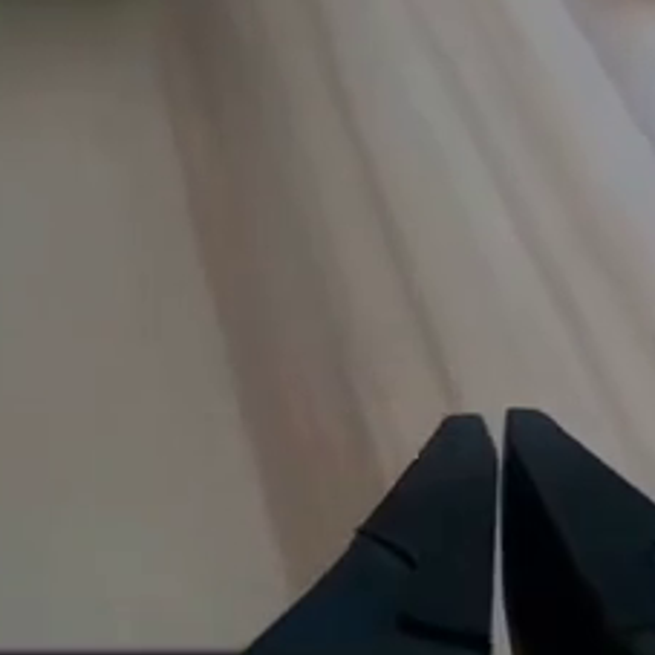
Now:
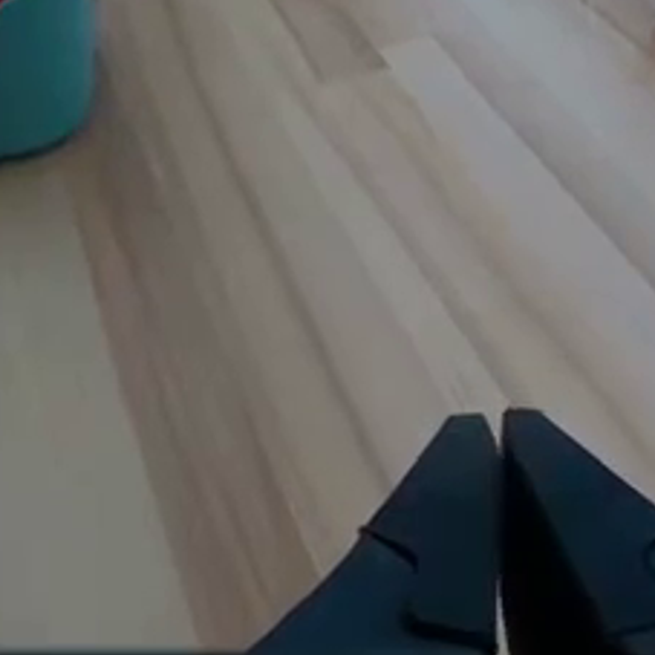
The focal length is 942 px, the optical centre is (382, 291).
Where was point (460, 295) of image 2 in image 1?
[529, 214]
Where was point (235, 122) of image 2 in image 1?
out of view
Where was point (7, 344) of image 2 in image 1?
[85, 185]
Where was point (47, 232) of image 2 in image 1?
[125, 68]
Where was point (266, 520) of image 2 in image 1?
[337, 409]
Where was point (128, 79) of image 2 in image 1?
out of view
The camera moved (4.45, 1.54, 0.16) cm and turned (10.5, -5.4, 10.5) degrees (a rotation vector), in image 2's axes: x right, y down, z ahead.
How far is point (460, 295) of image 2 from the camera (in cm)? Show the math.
Match in image 1: (529, 214)
Lens distortion: small
Without the rotation = (529, 214) rotated by (-10.5, 5.4, -10.5) degrees = (620, 352)
Shift in x = 620 - 460 = 160 px
Pixels from centre = 620 - 382 = 238 px
Depth = (focal length * move right - pixels from centre * move ahead) / shift = (942 * 4.45 - 238 * 0.16) / 160 = (4191.9 - 38.08) / 160 = 4153.82 / 160 = 26.0 cm
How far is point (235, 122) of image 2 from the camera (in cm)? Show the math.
Match in image 1: out of view, so can't triangulate
Depth by eye ≈ 30.7 cm
